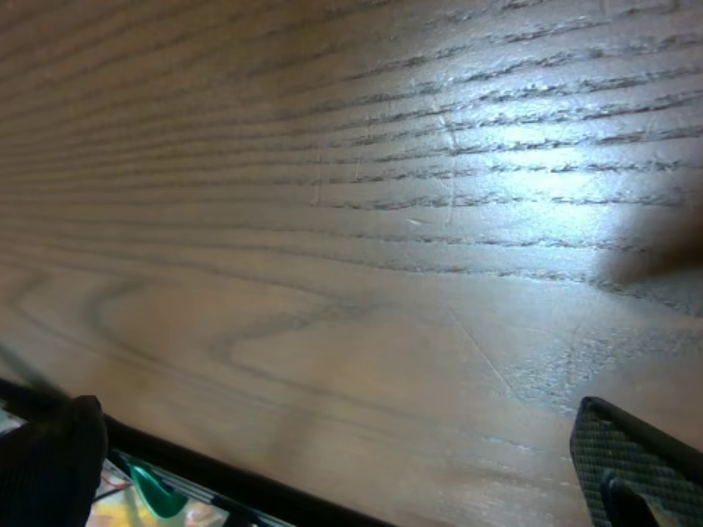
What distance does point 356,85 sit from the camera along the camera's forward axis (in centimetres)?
9.3

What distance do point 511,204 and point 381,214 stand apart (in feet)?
0.10

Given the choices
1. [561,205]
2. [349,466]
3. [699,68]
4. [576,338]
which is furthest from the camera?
[349,466]

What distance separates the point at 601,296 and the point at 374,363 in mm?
80

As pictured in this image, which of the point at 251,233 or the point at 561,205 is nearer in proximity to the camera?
the point at 561,205

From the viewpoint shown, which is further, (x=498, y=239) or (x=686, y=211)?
(x=498, y=239)

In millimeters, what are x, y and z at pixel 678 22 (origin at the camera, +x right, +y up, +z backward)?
(45, 33, -66)

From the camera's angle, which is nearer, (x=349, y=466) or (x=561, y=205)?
(x=561, y=205)

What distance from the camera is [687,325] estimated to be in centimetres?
10.0

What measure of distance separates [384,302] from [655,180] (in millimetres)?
74

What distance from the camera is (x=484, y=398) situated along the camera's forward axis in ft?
0.49

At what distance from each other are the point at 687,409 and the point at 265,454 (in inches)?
9.39

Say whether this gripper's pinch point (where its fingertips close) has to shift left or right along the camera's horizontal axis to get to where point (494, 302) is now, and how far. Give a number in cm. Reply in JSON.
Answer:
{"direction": "right", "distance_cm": 3.9}

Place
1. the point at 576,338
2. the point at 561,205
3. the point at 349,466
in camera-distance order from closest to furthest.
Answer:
the point at 561,205 < the point at 576,338 < the point at 349,466

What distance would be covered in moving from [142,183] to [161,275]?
50 mm

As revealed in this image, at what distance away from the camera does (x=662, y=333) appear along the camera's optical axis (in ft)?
0.34

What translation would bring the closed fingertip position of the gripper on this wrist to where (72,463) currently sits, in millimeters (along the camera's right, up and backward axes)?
(-47, -1, 12)

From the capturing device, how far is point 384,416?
0.619ft

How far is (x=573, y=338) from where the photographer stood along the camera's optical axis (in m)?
0.12

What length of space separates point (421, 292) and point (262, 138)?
2.23 inches

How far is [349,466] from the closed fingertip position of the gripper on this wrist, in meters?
0.16

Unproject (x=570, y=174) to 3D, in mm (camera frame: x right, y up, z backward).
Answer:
(40, 16, -88)

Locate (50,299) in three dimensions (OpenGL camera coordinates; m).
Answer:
(-0.173, -0.021, -0.266)

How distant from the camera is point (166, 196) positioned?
0.480 feet

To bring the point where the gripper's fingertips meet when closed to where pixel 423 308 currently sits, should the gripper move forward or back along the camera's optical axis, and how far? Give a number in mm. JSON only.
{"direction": "forward", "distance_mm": 37}

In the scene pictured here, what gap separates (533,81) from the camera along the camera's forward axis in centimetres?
7.9

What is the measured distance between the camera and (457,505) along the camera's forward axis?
220mm
